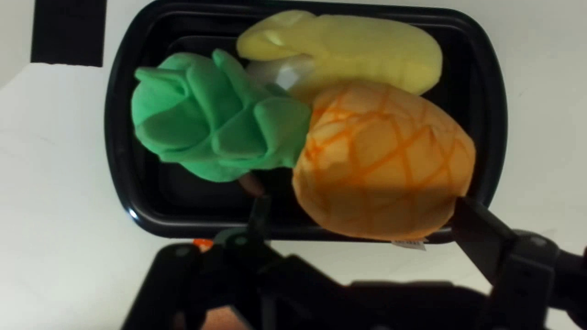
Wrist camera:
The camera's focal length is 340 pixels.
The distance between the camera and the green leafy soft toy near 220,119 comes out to 0.17 m.
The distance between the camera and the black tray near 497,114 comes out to 0.22 m.
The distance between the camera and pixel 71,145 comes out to 0.24 m.
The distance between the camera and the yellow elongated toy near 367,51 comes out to 0.19 m.
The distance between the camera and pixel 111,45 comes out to 0.24 m.
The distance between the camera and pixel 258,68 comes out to 0.20 m.
